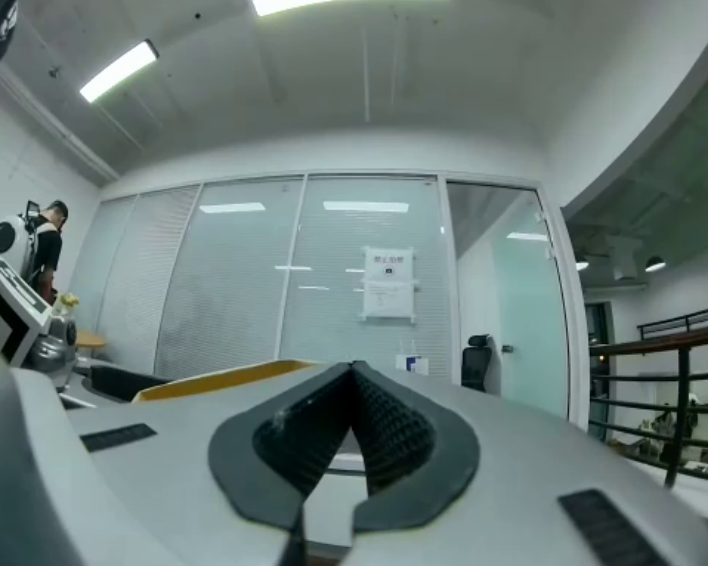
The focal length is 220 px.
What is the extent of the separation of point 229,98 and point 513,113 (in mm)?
3230

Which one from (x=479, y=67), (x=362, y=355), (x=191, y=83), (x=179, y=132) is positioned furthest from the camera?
(x=179, y=132)

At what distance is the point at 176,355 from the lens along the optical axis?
1407 millimetres

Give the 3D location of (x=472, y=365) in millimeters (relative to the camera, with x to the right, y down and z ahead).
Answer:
(1340, 974, 2370)

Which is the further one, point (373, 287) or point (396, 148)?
point (396, 148)

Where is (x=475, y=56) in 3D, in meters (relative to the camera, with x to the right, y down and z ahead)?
(1.189, -2.125, 1.350)

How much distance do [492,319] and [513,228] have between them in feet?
3.091

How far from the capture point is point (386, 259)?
143.5 cm

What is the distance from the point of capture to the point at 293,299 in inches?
56.14

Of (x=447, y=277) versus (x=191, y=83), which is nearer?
(x=447, y=277)

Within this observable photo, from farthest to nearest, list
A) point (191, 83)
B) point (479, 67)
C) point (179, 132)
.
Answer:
point (179, 132)
point (191, 83)
point (479, 67)

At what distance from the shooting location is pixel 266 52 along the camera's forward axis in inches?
56.84

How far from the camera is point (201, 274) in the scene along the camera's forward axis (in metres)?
1.540

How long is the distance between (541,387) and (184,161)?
4.012m

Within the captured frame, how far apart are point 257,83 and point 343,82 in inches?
37.88

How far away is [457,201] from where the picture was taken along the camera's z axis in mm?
1657

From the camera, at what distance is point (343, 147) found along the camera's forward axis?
1712 mm

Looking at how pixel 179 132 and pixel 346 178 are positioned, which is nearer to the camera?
pixel 346 178

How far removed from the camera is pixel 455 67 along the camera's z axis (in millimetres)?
1497

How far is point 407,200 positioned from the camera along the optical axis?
1.532 meters

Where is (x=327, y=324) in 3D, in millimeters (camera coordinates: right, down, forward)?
(-162, 255, 1373)

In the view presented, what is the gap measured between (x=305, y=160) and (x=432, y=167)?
1.068 m

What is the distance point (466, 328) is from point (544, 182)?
1584 millimetres
